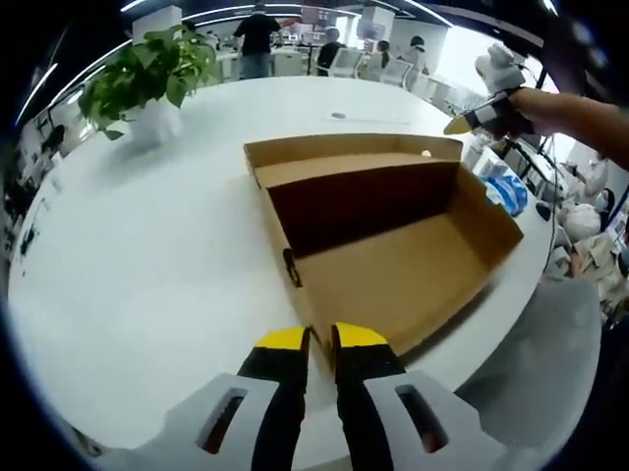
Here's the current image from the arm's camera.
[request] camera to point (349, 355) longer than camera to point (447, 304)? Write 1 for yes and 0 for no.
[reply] 0
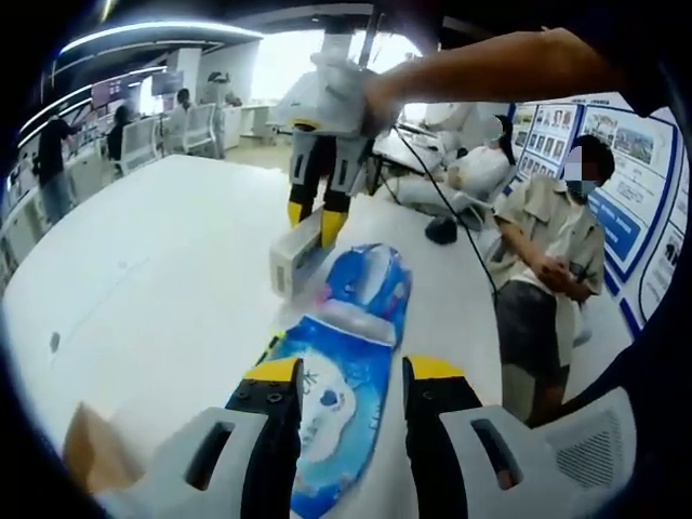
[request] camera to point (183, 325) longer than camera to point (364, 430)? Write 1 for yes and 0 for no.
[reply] 1
